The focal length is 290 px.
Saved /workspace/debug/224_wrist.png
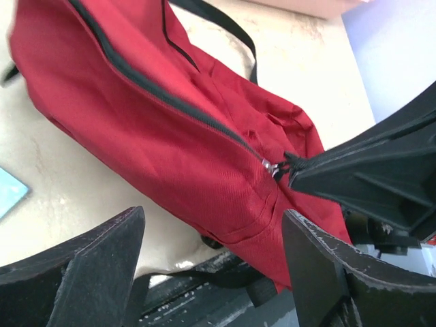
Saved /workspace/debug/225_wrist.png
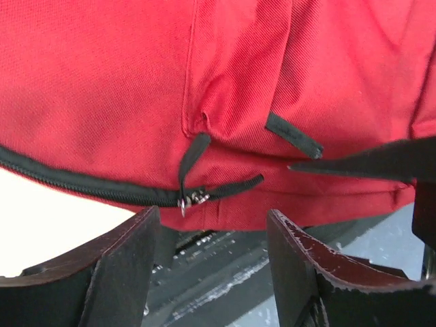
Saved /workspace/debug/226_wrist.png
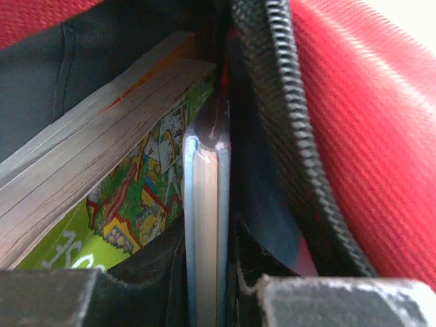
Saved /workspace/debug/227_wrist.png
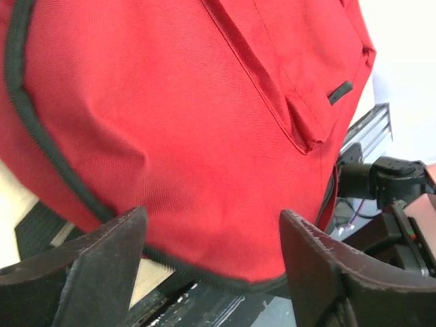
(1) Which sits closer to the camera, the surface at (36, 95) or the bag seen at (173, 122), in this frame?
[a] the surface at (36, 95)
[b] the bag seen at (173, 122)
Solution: [a]
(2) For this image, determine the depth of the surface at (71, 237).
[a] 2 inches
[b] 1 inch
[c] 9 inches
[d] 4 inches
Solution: [c]
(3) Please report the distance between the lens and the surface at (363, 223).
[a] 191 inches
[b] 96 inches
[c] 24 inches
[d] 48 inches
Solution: [c]
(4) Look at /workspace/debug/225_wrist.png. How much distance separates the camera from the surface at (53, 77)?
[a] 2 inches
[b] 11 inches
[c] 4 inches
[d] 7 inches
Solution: [d]
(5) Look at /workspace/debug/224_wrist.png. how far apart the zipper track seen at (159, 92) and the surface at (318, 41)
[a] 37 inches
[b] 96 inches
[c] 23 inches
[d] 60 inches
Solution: [c]
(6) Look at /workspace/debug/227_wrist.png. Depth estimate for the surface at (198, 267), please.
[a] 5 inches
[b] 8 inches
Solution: [b]
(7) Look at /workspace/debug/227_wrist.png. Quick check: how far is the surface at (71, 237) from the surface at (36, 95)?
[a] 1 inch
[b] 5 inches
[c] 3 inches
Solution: [b]
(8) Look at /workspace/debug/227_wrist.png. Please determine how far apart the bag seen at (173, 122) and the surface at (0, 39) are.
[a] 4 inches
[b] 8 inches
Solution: [a]
